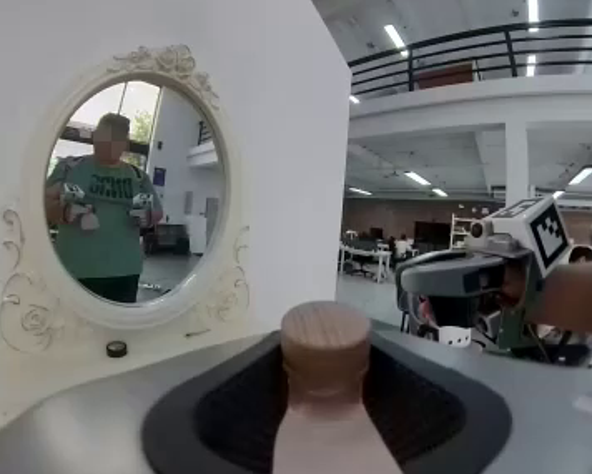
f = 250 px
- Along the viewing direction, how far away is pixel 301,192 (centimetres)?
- 98.9 centimetres
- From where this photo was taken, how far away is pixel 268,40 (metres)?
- 0.736 metres
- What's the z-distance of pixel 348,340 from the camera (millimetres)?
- 95 millimetres
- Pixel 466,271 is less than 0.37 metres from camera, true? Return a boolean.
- true
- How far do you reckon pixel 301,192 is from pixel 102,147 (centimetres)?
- 69.2 centimetres
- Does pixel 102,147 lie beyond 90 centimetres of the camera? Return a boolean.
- false
